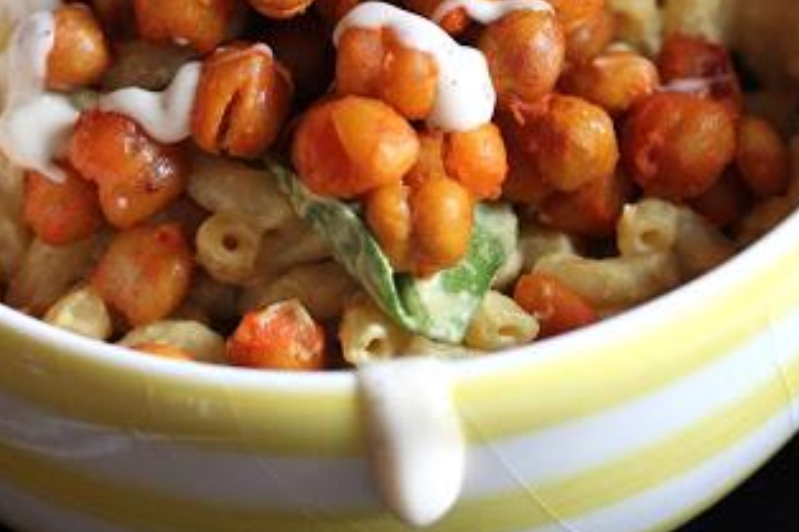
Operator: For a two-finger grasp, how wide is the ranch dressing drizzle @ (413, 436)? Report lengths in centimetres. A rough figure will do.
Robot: 1
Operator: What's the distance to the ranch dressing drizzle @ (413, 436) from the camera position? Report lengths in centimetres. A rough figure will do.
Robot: 38
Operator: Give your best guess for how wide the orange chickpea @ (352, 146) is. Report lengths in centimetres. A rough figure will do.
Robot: 1
